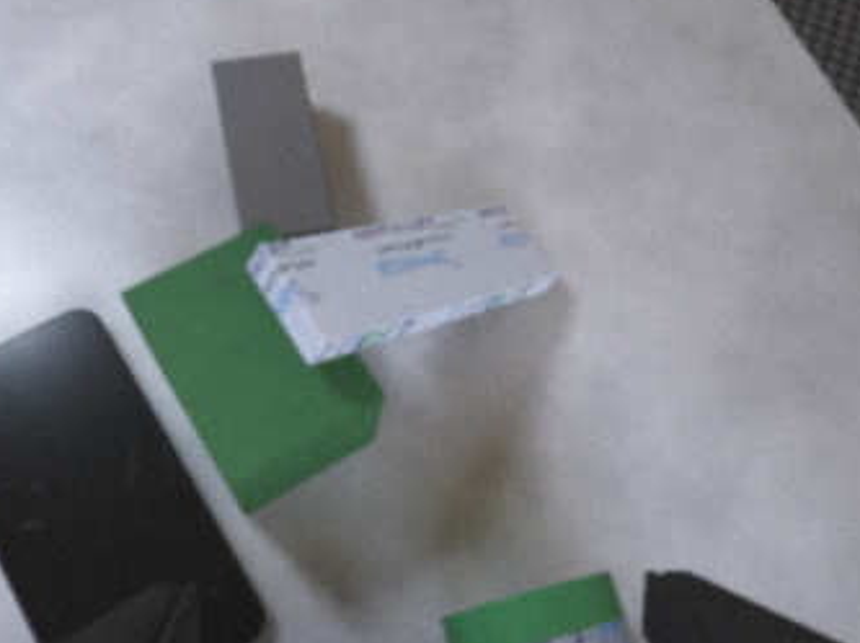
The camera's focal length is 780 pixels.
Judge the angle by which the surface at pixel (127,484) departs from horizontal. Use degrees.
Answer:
0°
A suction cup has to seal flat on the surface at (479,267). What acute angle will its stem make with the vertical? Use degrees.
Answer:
29°
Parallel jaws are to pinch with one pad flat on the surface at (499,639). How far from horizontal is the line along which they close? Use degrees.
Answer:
52°
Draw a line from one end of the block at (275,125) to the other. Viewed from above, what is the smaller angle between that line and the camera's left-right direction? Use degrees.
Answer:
76°
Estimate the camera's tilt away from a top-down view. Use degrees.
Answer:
26°
